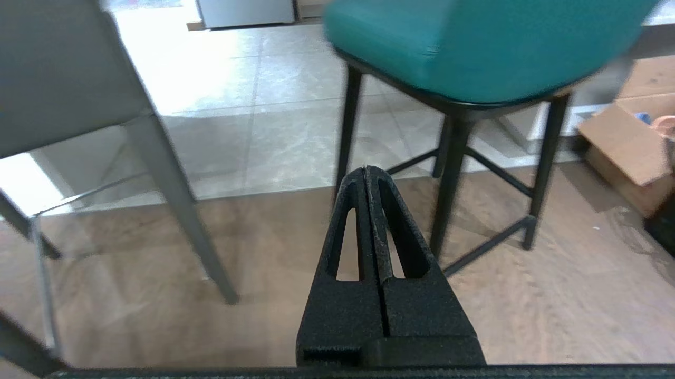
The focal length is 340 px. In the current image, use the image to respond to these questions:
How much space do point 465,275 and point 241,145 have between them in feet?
3.009

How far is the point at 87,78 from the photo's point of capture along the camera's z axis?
0.414 meters

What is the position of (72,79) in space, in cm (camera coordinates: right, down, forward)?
(-31.8, -13.5, 40.7)

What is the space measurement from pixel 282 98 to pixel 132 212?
0.812 metres

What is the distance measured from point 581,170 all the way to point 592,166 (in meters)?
0.043

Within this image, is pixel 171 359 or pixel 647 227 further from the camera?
pixel 647 227

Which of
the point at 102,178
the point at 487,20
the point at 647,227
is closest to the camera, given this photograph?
the point at 487,20

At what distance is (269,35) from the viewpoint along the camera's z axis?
7.237ft

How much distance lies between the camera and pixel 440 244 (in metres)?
0.627

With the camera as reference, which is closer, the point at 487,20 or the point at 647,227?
the point at 487,20

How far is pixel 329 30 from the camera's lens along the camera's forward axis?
58.5 cm

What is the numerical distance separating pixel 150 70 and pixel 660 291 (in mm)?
2290

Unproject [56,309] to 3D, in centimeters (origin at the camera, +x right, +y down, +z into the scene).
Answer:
(-69.4, 29.1, 83.9)

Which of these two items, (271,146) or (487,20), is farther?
(271,146)

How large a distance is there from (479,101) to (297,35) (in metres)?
2.021

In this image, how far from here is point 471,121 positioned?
466 mm

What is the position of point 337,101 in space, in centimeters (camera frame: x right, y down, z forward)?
(-0.1, -40.6, 154.5)

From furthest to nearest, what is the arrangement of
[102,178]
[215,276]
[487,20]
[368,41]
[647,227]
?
1. [102,178]
2. [647,227]
3. [215,276]
4. [368,41]
5. [487,20]

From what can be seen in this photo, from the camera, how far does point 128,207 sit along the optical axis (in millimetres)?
1093

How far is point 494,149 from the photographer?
4.081 feet

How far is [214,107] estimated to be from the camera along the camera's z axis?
154.2 cm

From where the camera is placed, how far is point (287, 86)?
1669 mm

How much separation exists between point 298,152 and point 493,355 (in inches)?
34.73
